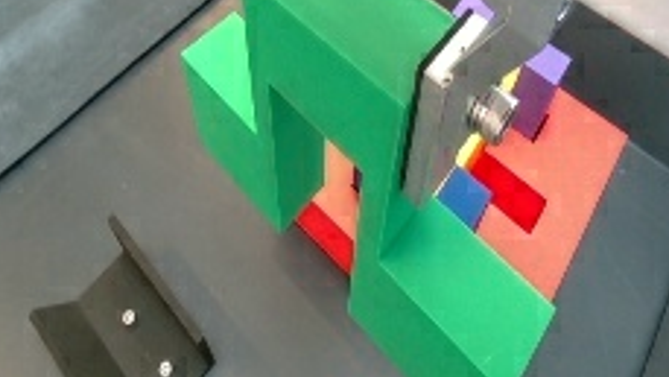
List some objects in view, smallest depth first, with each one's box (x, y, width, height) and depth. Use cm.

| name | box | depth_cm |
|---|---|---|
| blue block | [438, 167, 53, 61] | 32.2 |
| yellow block | [456, 134, 29, 36] | 37.0 |
| purple block | [511, 47, 59, 93] | 37.4 |

